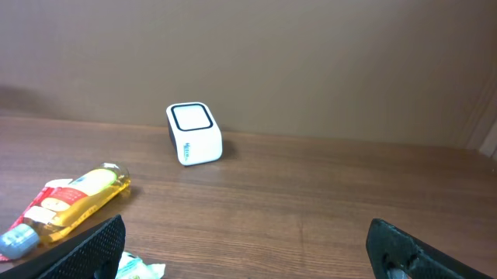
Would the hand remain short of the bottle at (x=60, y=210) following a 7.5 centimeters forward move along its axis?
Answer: yes
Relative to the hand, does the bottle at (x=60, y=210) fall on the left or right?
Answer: left
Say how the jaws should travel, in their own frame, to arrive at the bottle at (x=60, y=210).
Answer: left 22.8 centimeters, then down 13.5 centimeters, then forward 16.7 centimeters
